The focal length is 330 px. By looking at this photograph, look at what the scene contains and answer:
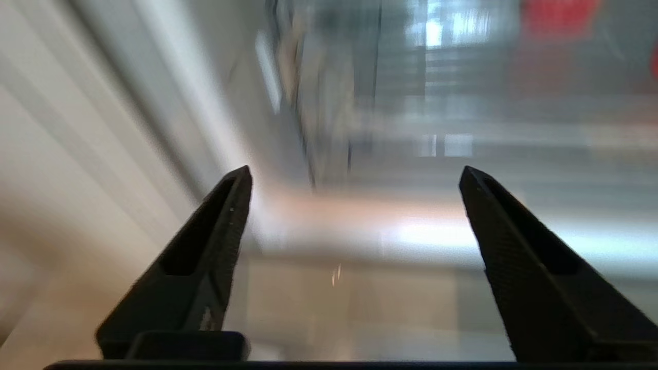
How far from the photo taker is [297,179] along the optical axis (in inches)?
9.84

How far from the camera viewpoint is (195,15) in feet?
0.523

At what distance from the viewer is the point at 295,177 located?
24.9 centimetres
